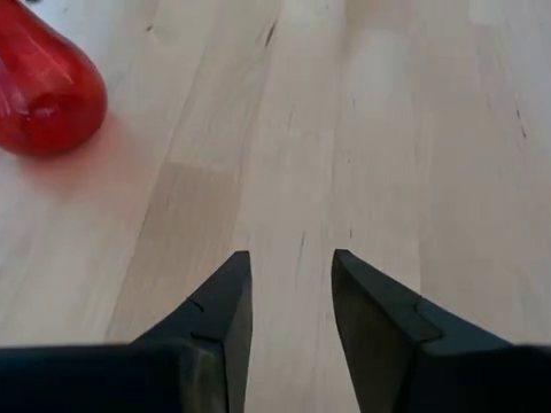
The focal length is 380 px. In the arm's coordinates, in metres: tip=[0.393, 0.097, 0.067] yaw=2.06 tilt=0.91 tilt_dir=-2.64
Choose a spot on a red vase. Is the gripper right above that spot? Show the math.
Red vase: at (33, 92)
Going straight down, the gripper lands at: (280, 330)
Gap right in the image ~ -0.123 m
Gap up in the image ~ 0.106 m
Image right, in the arm's axes = (cos(yaw), sin(yaw)) = (cos(2.06), sin(2.06)) = (-0.470, 0.883)
Image up, in the arm's axes = (-sin(yaw), cos(yaw)) = (-0.883, -0.470)
Move = gap right * image right + gap up * image up = -0.123 * (-0.470, 0.883) + 0.106 * (-0.883, -0.470) = (-0.036, -0.158) m
New position = tip + move = (0.393, 0.097) + (-0.036, -0.158) = (0.357, -0.061) m
Distance to move = sqrt((-0.036)**2 + (-0.158)**2) = 0.162 m
Lined up (within 0.02 m)? 0.162 >= 0.02, so no
